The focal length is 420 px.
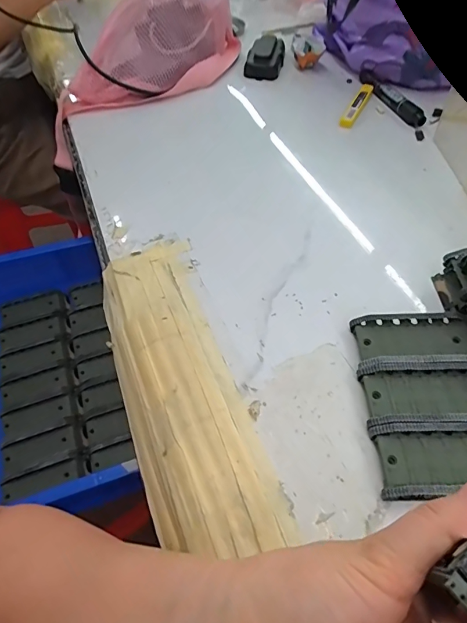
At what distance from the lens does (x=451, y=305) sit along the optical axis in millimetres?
341

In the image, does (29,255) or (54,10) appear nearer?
(29,255)

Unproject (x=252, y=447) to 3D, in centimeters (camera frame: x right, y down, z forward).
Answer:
(1.3, 8.9, 27.1)

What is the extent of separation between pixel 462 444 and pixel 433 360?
0.058 metres

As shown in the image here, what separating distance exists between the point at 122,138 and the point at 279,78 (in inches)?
9.89

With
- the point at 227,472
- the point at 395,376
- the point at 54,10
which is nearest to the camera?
the point at 227,472

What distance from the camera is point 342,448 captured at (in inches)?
10.73

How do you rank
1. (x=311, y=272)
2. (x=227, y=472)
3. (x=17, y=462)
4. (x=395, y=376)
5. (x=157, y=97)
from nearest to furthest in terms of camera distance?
(x=227, y=472), (x=395, y=376), (x=311, y=272), (x=17, y=462), (x=157, y=97)

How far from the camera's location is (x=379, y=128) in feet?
1.717

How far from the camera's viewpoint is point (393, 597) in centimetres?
14.3

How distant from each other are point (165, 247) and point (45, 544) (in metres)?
0.251

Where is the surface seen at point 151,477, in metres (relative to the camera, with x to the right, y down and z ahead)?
(-0.053, 0.106, 0.265)

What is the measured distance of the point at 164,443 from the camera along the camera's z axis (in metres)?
0.272

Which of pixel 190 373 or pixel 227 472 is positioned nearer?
pixel 227 472

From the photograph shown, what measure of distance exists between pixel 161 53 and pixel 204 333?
17.16 inches

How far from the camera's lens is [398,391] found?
0.934 feet

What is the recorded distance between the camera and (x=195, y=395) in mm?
290

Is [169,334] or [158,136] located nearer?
[169,334]

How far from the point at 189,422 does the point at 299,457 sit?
0.076m

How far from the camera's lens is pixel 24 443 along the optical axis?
0.503 m

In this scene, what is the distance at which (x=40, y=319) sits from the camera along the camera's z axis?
610mm

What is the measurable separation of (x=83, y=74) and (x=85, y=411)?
0.434 metres

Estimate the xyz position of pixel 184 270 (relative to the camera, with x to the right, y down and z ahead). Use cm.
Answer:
(-4.4, -3.7, 37.2)
